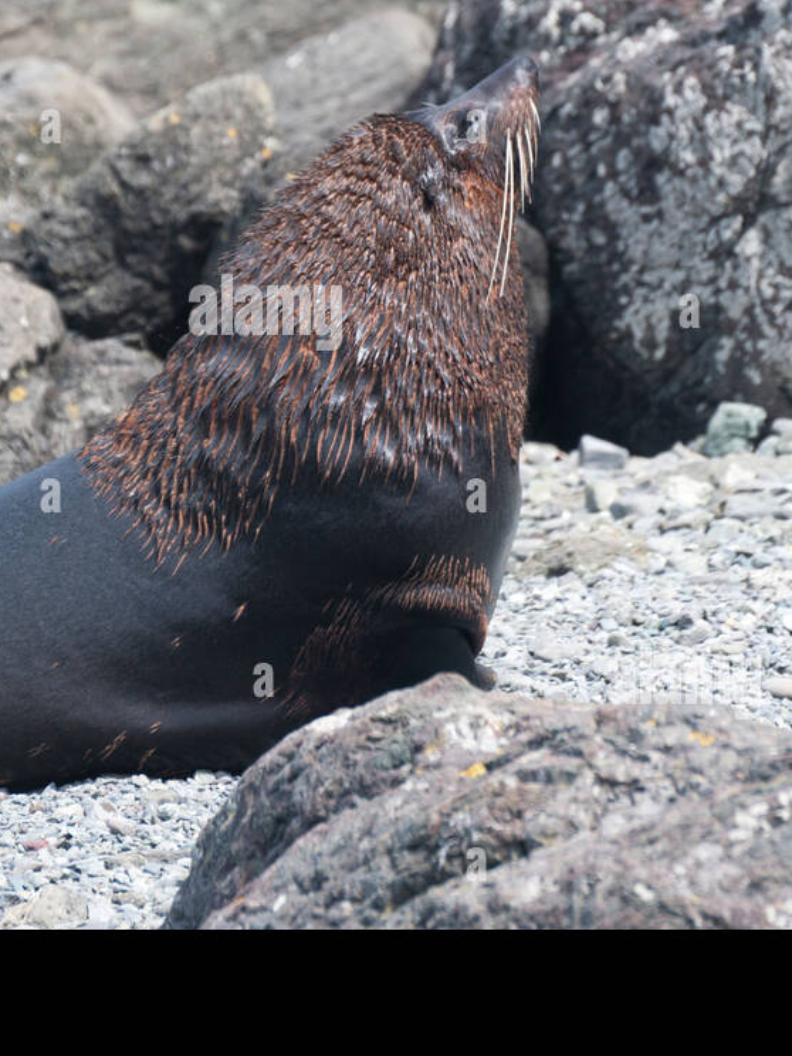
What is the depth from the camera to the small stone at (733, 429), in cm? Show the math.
Opposite edges: (705, 429), (764, 429)
Real span across the line of sight ~ 23.7 cm
Apparent span = 764 - 705 = 59 px
Focal length ~ 1780 px
Distance from the camera = focal length * real span / apparent span = 1780 * 23.7 / 59 = 715.0 cm
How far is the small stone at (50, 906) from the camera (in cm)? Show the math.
Opposite edges: (2, 919), (88, 918)
Real span across the line of sight ~ 18.4 cm
Apparent span = sqrt((88 - 2)**2 + (919 - 918)**2) = 86 px
Distance from the camera = focal length * real span / apparent span = 1780 * 18.4 / 86 = 380.8 cm
